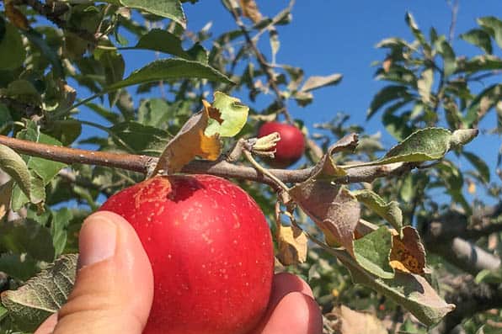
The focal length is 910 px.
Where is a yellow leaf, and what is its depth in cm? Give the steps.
Pixel: (190, 143)
Edges: (152, 175), (218, 111)
Apparent size = sqrt((218 - 152)^2 + (175 - 111)^2) = 92 px
Physical size: about 3.7 cm
Depth = focal length * physical size / apparent size = 910 * 3.7 / 92 = 36.6 cm
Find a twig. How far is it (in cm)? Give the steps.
Pixel: (263, 65)
Edges: (232, 7), (292, 123)
Apparent size = sqrt((292 - 232)^2 + (123 - 7)^2) = 131 px
Physical size: about 14.3 cm
Depth = focal length * physical size / apparent size = 910 * 14.3 / 131 = 99.3 cm
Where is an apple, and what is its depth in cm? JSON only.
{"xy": [198, 259], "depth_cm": 36.6}
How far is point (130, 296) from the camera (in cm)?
35.3
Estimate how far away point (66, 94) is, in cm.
52.2
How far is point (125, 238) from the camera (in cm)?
35.6
